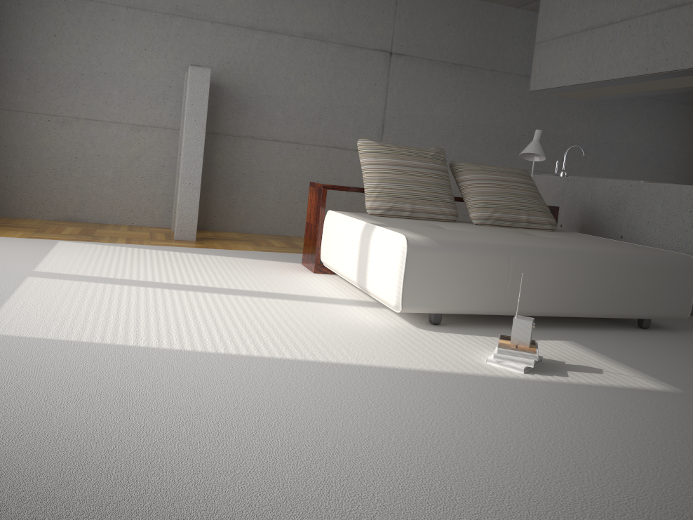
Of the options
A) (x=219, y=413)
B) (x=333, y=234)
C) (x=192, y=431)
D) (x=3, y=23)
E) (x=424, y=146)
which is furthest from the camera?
(x=424, y=146)

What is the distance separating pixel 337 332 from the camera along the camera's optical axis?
3.30 meters

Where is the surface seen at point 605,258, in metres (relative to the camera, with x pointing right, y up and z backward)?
(1.62, 0.01, -3.89)

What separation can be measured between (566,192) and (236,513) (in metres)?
5.57

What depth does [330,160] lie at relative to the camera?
7332mm

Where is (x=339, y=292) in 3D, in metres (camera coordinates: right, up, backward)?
(-0.05, -0.23, -4.32)

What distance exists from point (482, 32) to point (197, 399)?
267 inches

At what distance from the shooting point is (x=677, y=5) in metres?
5.06

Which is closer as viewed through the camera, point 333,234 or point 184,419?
point 184,419

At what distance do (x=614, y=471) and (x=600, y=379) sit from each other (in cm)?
103

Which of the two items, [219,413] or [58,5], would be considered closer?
[219,413]

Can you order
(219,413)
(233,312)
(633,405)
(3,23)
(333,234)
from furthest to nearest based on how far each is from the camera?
(3,23) > (333,234) > (233,312) > (633,405) > (219,413)

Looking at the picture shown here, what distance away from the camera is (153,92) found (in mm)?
6581

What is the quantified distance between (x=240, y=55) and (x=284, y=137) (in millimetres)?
1045

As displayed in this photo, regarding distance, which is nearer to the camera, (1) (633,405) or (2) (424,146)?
(1) (633,405)

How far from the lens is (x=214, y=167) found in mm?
6927

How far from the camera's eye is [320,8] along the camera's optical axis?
698 cm

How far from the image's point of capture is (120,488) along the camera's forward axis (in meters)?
1.62

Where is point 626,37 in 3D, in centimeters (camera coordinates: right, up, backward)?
(260, 206, -559)

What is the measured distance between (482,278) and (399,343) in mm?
736

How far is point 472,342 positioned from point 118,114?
15.9ft

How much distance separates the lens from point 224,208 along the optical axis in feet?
23.1

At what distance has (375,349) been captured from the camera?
3.05 m
